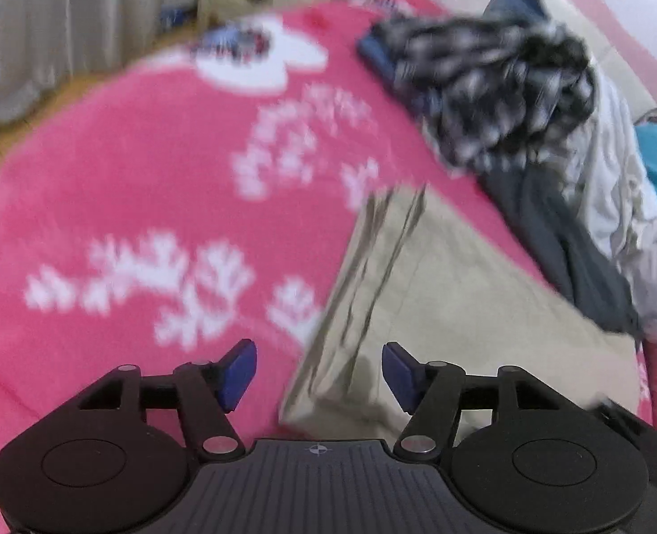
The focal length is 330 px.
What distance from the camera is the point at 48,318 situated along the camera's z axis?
0.445ft

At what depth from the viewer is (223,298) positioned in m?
0.184

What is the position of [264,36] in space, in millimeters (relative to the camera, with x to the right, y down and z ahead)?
(-76, -282, 333)

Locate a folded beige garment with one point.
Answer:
(444,298)

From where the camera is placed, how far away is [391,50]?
13.91 inches

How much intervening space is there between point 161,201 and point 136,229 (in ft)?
0.085

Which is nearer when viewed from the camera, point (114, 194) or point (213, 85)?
point (114, 194)

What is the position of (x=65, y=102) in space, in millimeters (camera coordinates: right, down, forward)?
(-782, -498, 676)

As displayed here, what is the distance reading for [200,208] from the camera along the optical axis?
0.665ft

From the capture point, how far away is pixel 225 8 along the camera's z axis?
895 mm

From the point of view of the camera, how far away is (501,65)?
29.6cm

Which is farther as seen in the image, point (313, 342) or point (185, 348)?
point (313, 342)

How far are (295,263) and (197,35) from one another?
1.295 m

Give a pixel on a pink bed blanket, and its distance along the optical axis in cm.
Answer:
(118,177), 18.7 cm

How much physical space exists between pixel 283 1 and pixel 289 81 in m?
0.862

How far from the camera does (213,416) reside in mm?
69

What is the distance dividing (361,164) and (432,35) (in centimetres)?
21.8

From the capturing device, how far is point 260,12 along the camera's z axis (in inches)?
34.73

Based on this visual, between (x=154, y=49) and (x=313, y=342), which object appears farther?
(x=154, y=49)
